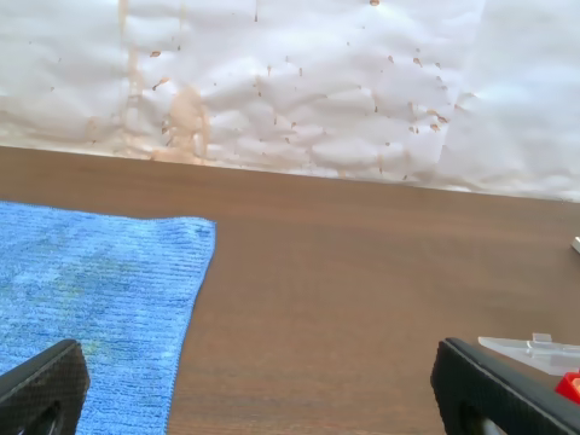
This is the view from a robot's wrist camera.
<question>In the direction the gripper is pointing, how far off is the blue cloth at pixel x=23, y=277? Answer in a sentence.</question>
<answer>In the gripper's forward direction, the gap from the tips to the blue cloth at pixel x=23, y=277 measures 21.2 centimetres.</answer>
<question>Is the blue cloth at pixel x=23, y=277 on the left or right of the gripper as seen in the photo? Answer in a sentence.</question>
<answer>Aligning the TCP with the blue cloth at pixel x=23, y=277 requires a shift to the left.</answer>
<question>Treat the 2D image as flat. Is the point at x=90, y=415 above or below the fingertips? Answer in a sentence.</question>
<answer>The point at x=90, y=415 appears below the fingertips in the 2D image.</answer>
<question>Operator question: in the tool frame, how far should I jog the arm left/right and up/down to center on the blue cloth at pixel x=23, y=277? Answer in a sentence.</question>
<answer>The in-plane displacement from the gripper axis to the blue cloth at pixel x=23, y=277 amounts to 22.4 centimetres to the left and 13.4 centimetres down.</answer>
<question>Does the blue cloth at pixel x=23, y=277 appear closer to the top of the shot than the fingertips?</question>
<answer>Yes.</answer>
